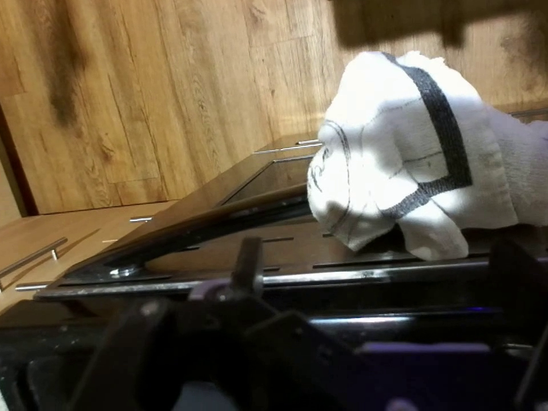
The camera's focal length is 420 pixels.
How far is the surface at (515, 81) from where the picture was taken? 40.0 in
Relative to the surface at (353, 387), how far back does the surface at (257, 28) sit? 41.4 in
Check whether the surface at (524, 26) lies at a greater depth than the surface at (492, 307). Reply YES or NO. YES
